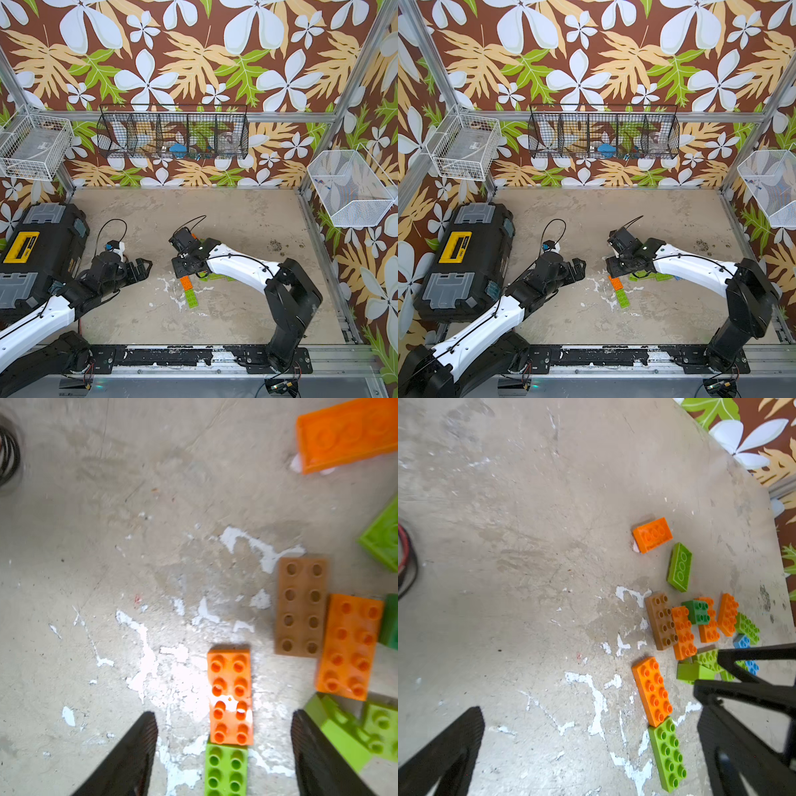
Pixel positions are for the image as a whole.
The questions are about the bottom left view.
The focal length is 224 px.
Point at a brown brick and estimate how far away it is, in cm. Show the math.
Location: (300, 607)
Endpoints: (276, 605), (327, 606)
Apparent size = √((327 − 276)² + (606 − 605)²) = 51 px
Physical size ≈ 3.3 cm
Depth = focal length × physical size ÷ apparent size = 224 × 3.3 ÷ 51 = 14.5 cm
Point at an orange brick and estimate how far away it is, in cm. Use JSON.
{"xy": [229, 696], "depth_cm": 16.4}
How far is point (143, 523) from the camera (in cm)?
17.6
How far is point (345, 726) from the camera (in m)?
0.135
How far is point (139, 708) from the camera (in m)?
0.186
